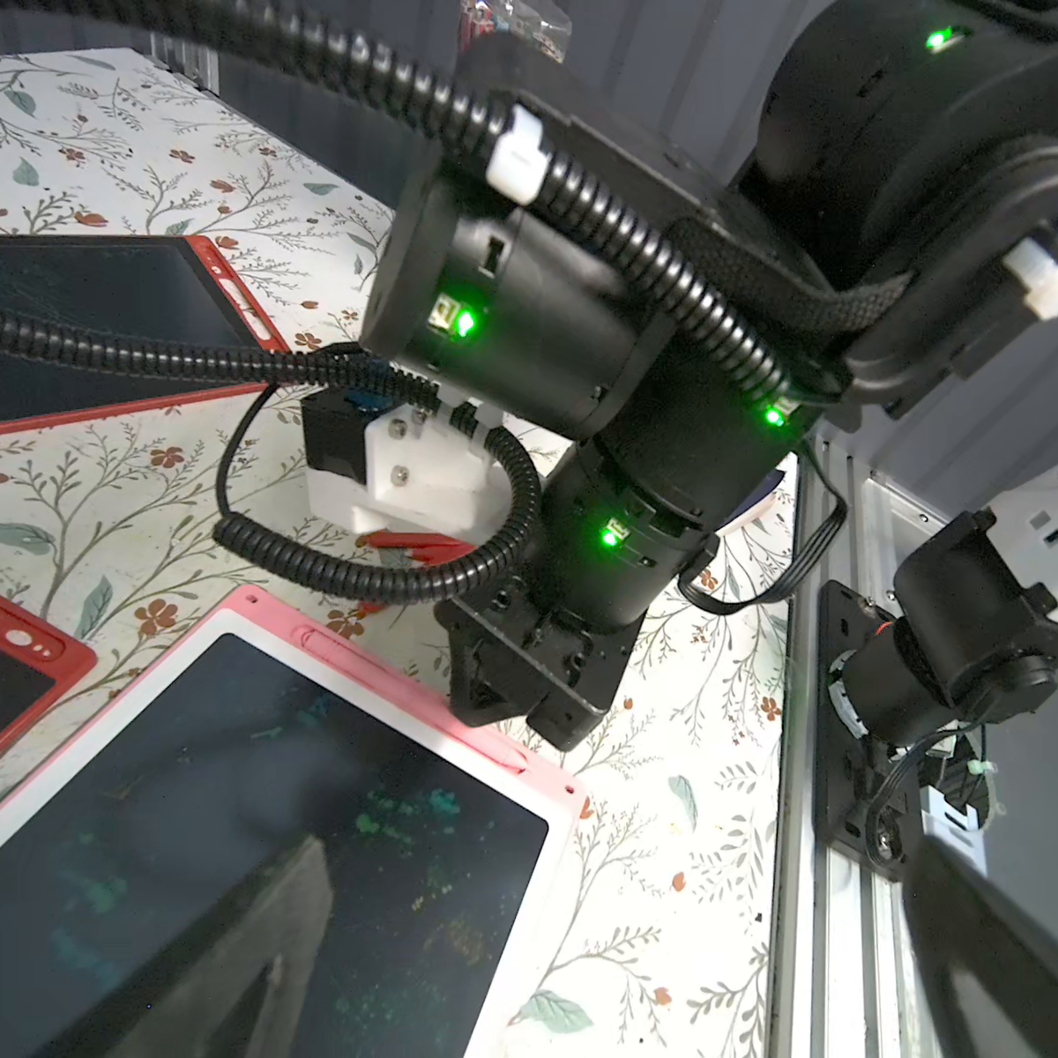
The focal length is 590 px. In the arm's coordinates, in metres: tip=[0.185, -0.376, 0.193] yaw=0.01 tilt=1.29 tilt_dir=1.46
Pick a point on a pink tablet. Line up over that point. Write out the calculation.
Pink tablet: pixel (267, 740)
Where the gripper would land: (421, 1031)
Gap right in the image ≈ -0.081 m
Gap up in the image ≈ 0.084 m
Image right, in the arm's axes = (cos(yaw), sin(yaw)) = (cos(0.01), sin(0.01)) = (1.000, 0.010)
Image up, in the arm's axes = (-sin(yaw), cos(yaw)) = (-0.010, 1.000)
Move = gap right * image right + gap up * image up = -0.081 * (1.000, 0.010) + 0.084 * (-0.010, 1.000) = (-0.082, 0.083) m
Target = tip + move = (0.185, -0.376) + (-0.082, 0.083) = (0.103, -0.293) m
Distance to move = sqrt((-0.082)^2 + 0.083^2) = 0.117 m
Lined up to begin with (within 0.02 m)? 0.117 >= 0.02, so no
